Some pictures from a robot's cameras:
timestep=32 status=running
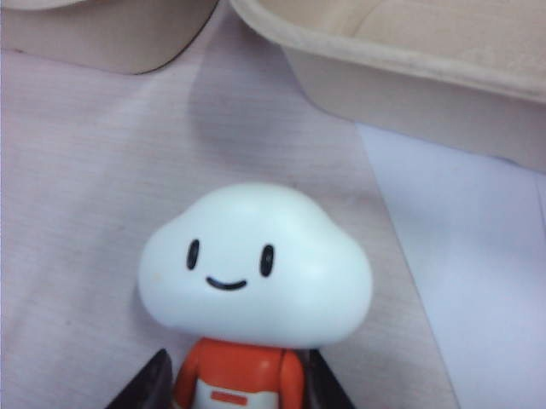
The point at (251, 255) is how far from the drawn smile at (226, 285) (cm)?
0.9 cm.

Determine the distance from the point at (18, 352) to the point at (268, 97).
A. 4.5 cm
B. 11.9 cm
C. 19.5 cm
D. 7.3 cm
B

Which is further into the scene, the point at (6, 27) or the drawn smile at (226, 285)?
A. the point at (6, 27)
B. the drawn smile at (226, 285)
A

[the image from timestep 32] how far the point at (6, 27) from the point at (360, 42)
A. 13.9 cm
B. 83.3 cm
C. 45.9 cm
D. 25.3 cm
A

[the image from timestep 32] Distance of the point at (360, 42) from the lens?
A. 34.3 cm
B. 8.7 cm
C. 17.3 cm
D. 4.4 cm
B

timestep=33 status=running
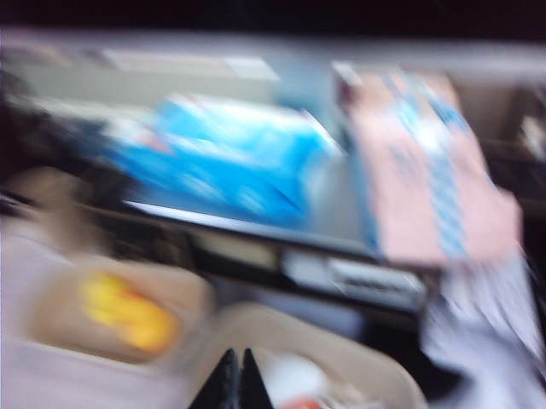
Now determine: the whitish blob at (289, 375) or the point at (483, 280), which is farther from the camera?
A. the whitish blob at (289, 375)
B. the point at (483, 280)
A

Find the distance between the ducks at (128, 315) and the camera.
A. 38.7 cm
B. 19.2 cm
A

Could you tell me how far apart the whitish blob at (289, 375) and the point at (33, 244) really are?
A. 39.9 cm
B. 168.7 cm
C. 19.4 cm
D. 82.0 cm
A

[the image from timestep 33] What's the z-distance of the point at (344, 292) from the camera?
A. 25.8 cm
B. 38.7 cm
B

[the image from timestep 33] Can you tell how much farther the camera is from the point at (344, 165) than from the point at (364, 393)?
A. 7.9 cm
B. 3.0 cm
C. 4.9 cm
A

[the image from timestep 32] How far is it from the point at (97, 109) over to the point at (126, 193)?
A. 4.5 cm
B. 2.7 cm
A

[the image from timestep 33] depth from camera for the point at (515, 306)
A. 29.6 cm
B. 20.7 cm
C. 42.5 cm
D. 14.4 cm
A

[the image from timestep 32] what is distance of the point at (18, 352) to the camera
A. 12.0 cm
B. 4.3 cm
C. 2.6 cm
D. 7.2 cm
A

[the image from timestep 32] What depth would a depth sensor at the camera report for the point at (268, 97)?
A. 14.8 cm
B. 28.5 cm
A

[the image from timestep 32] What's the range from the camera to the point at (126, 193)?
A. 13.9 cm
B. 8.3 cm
A

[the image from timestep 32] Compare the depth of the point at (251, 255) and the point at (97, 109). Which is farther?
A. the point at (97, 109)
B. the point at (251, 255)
A

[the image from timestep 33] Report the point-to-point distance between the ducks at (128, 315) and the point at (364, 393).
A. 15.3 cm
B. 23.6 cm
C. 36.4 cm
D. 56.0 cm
B

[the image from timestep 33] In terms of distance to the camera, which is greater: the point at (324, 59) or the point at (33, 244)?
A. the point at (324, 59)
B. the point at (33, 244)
B

